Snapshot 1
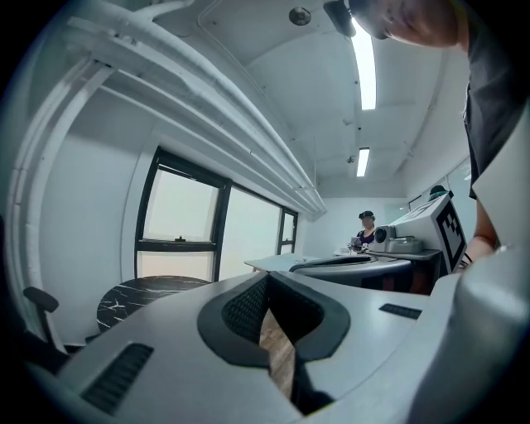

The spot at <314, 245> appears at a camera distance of 377 cm.
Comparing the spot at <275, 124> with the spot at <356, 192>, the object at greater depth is the spot at <356, 192>.
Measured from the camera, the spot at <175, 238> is 111 cm away.
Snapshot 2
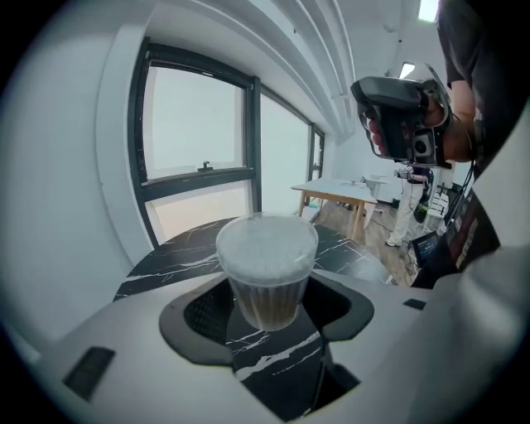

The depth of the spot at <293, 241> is 8 cm.
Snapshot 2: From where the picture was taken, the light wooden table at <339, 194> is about 97 cm away.
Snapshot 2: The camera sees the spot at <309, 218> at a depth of 210 cm.
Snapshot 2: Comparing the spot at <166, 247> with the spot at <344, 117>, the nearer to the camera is the spot at <166, 247>.
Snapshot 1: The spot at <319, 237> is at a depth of 377 cm.
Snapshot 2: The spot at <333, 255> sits 36 cm from the camera.
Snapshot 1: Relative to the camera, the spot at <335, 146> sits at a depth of 251 cm.
